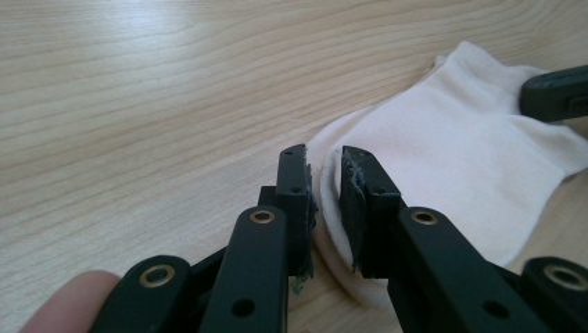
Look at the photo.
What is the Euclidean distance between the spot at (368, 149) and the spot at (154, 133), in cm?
8.4 cm.
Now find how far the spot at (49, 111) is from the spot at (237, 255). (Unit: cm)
9.8 cm.
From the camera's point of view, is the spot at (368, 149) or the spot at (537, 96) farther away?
The spot at (537, 96).
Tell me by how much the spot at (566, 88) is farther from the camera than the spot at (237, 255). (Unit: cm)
10.1 cm.
